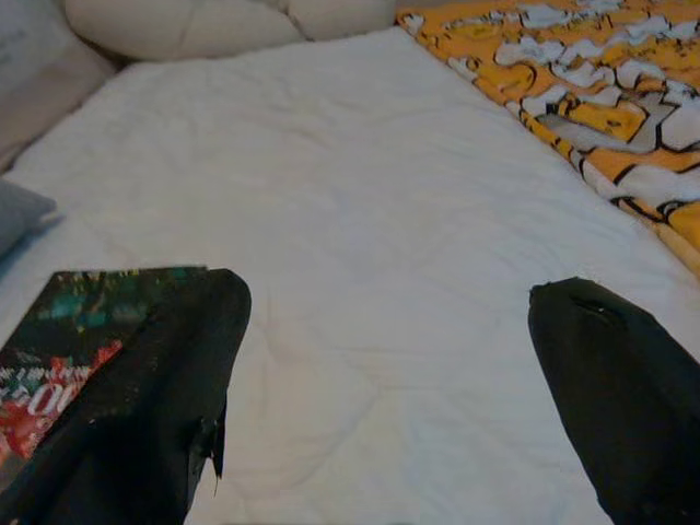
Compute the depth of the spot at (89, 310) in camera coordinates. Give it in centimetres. 36.3 centimeters
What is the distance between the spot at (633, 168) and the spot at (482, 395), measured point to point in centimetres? 33.0 centimeters
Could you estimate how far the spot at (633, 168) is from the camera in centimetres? 46.7 centimeters
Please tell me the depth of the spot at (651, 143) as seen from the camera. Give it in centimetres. 49.5 centimeters
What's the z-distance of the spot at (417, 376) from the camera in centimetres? 30.9 centimeters
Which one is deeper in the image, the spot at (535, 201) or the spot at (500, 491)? The spot at (535, 201)
